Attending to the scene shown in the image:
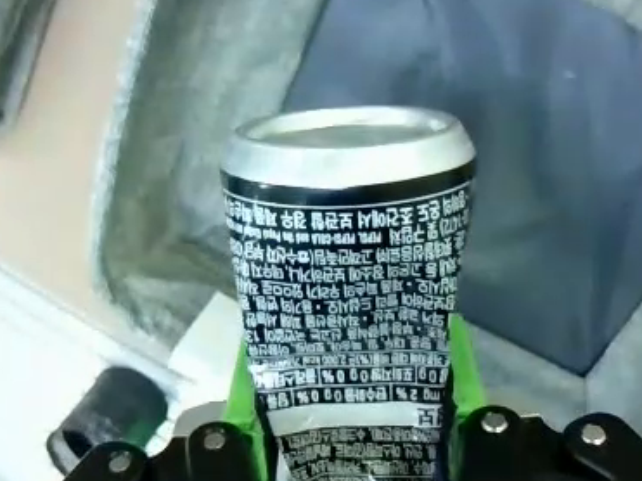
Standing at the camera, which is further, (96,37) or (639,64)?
(96,37)

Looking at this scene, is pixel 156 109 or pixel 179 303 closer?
pixel 156 109

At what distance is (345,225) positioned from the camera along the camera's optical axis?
0.11 meters

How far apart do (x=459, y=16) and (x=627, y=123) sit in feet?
0.30

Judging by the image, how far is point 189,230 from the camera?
0.32 meters

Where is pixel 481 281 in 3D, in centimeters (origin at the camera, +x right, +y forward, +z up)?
(8.1, 31.1, -2.1)

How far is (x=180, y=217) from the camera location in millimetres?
313

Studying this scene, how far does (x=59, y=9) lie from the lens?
11.81 inches

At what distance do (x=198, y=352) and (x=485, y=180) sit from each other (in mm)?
152

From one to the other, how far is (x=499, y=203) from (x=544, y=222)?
0.080 feet

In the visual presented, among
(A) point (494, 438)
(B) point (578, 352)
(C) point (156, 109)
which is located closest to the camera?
(A) point (494, 438)

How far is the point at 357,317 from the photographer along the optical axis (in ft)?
0.39

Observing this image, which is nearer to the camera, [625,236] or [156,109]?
[156,109]

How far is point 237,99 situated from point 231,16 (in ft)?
0.15

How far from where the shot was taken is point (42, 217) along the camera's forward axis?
35.9 cm

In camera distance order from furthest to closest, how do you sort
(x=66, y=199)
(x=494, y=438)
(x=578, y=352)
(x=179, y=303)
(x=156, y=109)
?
(x=66, y=199)
(x=578, y=352)
(x=179, y=303)
(x=156, y=109)
(x=494, y=438)

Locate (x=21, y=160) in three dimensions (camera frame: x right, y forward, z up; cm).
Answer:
(-17.8, 34.5, 4.6)

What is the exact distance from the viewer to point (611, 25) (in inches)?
9.59

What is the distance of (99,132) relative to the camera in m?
0.33

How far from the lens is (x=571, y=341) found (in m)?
0.31

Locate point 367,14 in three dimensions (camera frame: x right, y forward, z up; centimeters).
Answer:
(2.1, 26.7, 10.0)

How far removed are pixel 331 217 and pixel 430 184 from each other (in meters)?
0.02

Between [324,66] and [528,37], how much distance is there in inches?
3.67
